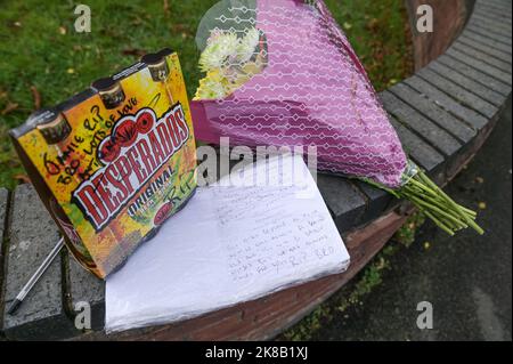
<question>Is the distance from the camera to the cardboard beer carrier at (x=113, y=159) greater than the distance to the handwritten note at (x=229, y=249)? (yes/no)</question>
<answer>No.</answer>
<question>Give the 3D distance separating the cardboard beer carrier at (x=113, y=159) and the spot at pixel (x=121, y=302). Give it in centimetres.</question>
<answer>About 16.0 cm.</answer>
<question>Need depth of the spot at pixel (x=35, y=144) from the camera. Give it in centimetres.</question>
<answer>About 43.4 cm.</answer>
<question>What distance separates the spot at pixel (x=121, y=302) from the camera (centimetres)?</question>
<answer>About 56.0 cm.</answer>
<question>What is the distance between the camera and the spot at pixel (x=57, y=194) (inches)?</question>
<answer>About 18.3 in.</answer>
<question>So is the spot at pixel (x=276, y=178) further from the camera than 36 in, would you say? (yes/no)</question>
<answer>No.</answer>
